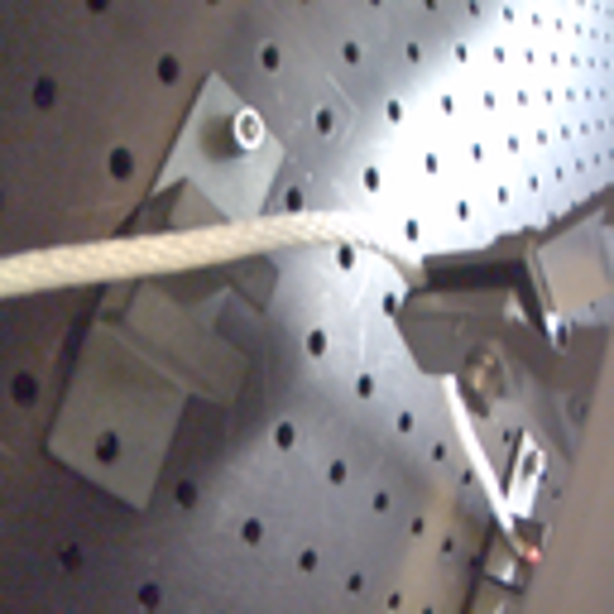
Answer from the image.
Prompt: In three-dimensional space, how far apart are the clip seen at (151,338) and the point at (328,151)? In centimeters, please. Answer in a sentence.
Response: The estimated distance from the point at (328,151) to the clip seen at (151,338) is 8.5 cm.

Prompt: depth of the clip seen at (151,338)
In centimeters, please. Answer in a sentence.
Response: The clip seen at (151,338) sits 9.7 cm from the camera.

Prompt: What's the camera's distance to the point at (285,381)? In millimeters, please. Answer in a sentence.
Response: The z-distance from the camera to the point at (285,381) is 152 mm.

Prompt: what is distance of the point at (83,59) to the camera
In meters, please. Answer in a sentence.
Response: Relative to the camera, the point at (83,59) sits at a depth of 0.112 m.

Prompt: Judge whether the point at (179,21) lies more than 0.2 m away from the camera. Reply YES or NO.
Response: NO.

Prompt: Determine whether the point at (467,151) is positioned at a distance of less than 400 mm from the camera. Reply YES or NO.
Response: YES.

